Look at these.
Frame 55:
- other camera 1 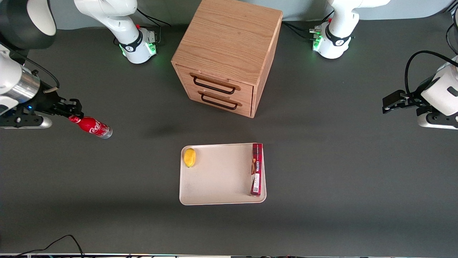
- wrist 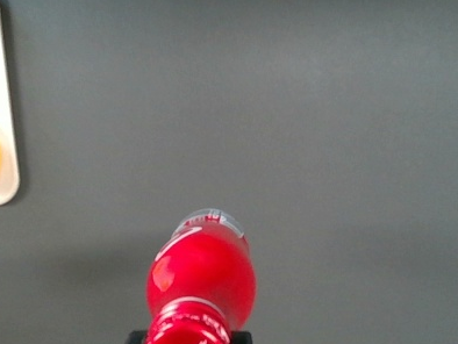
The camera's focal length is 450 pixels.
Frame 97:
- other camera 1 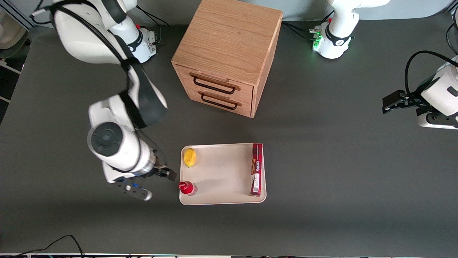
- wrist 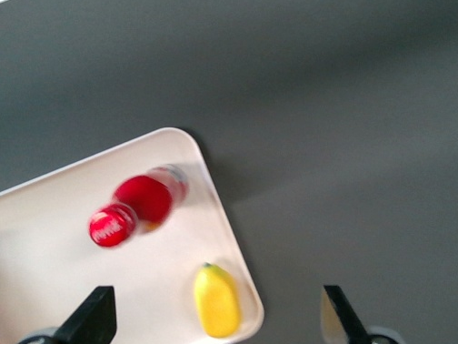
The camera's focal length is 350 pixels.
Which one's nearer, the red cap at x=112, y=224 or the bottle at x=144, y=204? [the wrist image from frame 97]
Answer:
the red cap
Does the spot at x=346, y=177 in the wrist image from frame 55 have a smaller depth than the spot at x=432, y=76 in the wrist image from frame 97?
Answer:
nope
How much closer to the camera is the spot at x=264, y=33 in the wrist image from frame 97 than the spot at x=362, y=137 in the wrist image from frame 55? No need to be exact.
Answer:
15 cm
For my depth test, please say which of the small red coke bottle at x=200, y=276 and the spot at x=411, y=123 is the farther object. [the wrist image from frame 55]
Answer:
the spot at x=411, y=123
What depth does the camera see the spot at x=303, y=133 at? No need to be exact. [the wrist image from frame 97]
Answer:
about 40 cm
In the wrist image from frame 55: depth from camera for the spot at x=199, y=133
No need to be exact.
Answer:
about 53 cm
